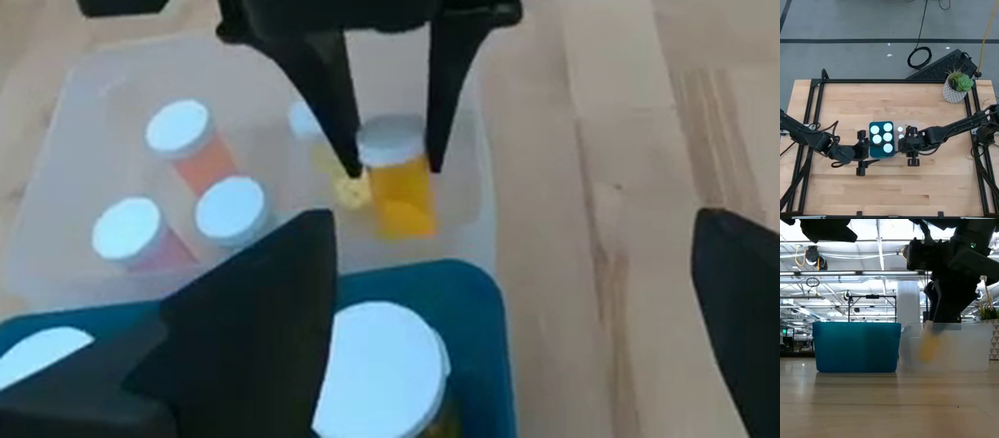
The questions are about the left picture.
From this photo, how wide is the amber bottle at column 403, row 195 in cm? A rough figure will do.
2 cm

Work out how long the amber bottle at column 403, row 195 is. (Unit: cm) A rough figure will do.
5 cm

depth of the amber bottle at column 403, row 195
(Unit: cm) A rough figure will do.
28 cm

